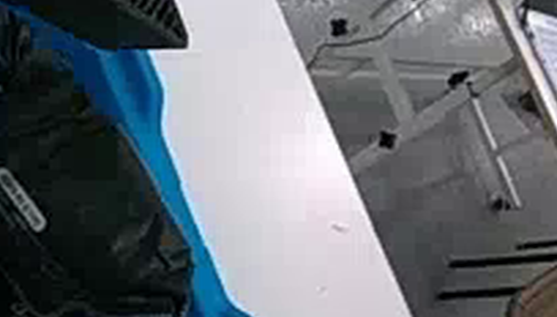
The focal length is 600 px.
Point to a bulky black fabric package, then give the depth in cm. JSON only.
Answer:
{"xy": [69, 189], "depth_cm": 17.8}

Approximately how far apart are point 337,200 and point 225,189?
0.279 feet

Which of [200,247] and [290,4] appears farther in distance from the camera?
[290,4]

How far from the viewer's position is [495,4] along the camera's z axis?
933mm

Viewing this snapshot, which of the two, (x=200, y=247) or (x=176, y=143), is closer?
(x=200, y=247)

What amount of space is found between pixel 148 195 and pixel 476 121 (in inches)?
85.28

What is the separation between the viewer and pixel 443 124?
6.852ft

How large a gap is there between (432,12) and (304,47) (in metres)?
0.92

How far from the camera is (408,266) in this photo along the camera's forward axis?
1.63 meters

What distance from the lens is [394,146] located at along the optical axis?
1217mm

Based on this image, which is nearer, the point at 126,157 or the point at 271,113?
the point at 126,157

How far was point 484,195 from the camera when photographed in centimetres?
207.8

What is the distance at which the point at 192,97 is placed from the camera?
355mm

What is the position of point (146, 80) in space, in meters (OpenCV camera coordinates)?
(-0.046, -0.028, 0.232)

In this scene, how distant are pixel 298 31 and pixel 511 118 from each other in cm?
117.0

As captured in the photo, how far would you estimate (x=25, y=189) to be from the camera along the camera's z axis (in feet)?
0.59

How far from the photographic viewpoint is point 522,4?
0.93 m

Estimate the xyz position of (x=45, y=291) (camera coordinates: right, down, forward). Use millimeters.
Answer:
(-68, 40, 190)
